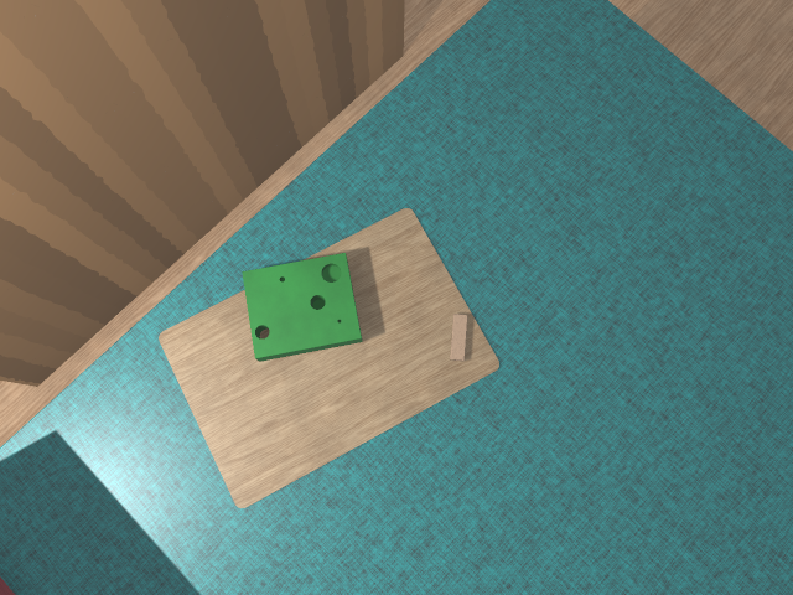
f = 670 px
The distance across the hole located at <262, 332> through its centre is 2 centimetres.
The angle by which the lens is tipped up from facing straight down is 13°.
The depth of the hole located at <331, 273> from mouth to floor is 1 centimetre.
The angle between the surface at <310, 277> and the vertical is 90°.
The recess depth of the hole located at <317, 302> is 3 centimetres.
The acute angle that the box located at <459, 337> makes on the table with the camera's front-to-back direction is 5°.
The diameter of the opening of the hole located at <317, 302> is 2 centimetres.
